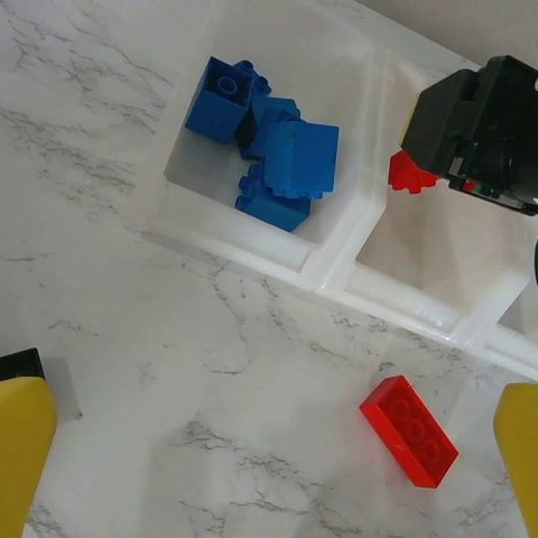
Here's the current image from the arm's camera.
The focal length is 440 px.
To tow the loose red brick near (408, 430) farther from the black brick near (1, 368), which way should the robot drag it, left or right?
right

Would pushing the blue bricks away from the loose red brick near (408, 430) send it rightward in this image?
no

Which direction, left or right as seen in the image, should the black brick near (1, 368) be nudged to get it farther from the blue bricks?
left

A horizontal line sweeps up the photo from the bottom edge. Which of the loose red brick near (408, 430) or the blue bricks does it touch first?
the loose red brick

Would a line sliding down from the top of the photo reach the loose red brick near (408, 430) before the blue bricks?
no

